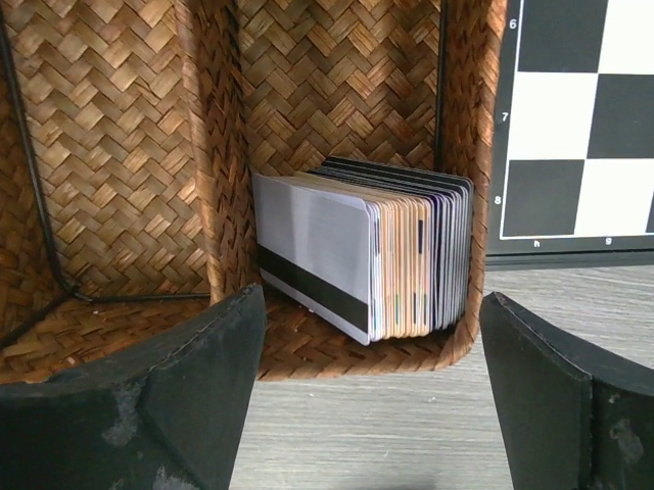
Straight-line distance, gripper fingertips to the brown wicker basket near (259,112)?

11 centimetres

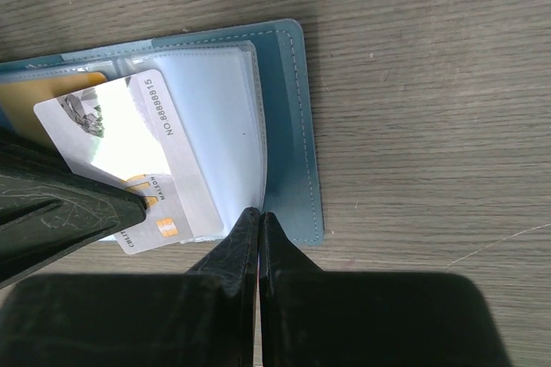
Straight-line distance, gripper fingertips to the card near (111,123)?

8 centimetres

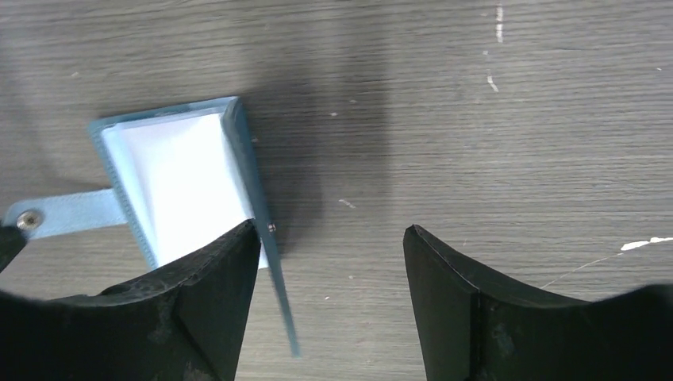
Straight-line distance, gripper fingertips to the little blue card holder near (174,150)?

9 centimetres

